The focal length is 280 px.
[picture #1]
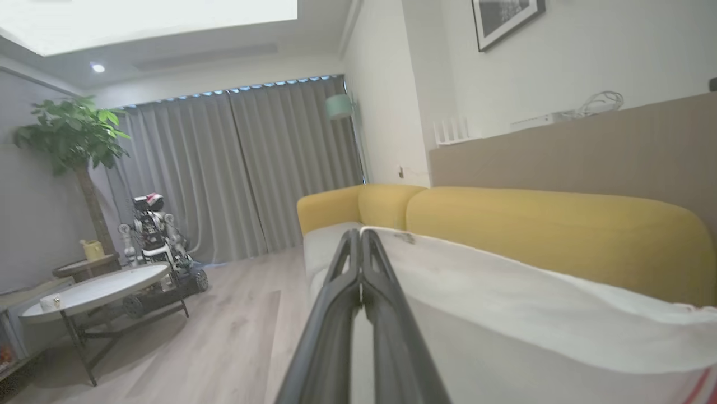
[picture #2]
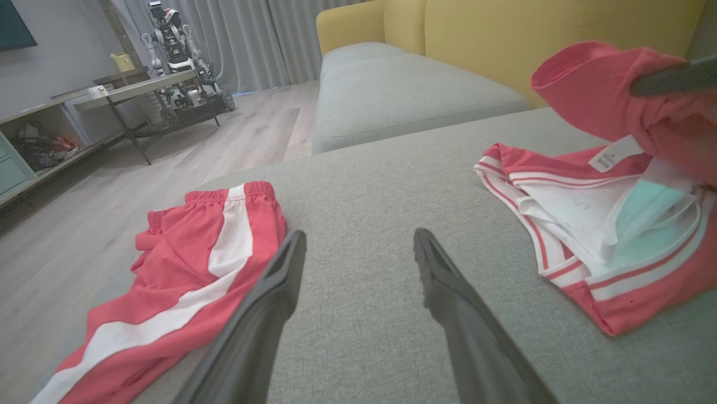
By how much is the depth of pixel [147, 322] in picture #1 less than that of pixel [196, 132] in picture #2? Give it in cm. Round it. 32 centimetres
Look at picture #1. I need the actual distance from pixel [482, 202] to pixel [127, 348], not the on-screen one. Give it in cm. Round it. roughly 236 centimetres
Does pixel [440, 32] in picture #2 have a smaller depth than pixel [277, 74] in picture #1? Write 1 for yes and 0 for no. 1
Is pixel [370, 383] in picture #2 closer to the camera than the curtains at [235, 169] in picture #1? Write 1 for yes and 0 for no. 1
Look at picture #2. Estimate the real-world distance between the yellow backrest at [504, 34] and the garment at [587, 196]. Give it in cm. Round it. roughly 74 centimetres
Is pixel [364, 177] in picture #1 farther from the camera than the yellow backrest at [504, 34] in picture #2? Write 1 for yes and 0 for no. 1
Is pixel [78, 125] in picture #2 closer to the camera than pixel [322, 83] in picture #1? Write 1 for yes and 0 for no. 1
